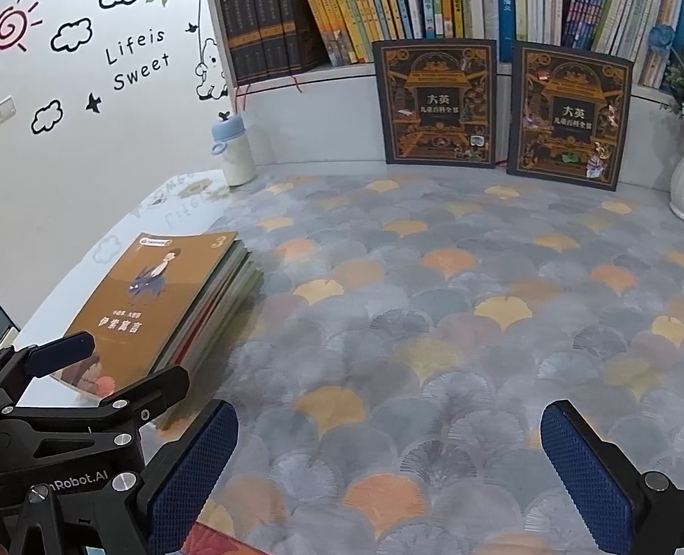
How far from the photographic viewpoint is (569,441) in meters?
0.080

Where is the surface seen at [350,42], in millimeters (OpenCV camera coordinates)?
(3, -443, 576)

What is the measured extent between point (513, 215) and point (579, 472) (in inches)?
17.18

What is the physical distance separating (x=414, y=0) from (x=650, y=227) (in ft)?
1.760

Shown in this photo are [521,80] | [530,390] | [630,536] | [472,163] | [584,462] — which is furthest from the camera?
[472,163]

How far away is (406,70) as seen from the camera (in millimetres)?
514

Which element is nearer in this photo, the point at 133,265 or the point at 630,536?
the point at 630,536

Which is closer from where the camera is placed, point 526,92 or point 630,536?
point 630,536

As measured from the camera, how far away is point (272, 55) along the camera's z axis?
607 mm

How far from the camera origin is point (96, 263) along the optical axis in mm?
602

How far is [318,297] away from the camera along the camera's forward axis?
0.385 meters

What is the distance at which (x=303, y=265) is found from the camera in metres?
0.433

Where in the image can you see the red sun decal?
(7, 28)

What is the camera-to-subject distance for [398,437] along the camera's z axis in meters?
0.249

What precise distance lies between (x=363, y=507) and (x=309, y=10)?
0.772 meters

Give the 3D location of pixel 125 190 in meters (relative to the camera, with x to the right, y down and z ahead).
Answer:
(-1.089, -0.442, 1.536)

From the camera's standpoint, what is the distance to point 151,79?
5.050ft

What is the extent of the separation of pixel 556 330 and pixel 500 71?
1.416ft
